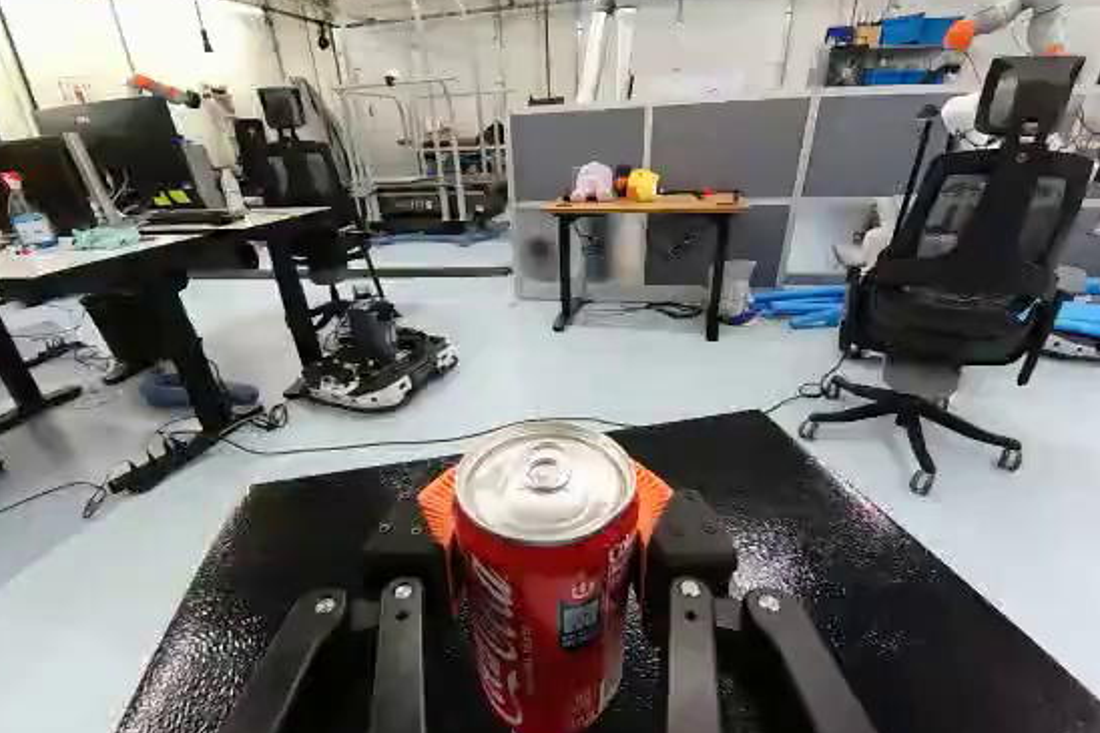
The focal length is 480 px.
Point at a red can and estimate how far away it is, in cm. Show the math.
Position in the image: (548, 505)
Opposite edges: (466, 581), (627, 581)
Size in the image = 627 - 466 = 161 px
Real size ≈ 4.9 cm
Depth = focal length · real size / size in the image = 480 · 4.9 / 161 = 14.6 cm
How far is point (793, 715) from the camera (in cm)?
10.2
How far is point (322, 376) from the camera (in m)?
2.156
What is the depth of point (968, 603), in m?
0.270
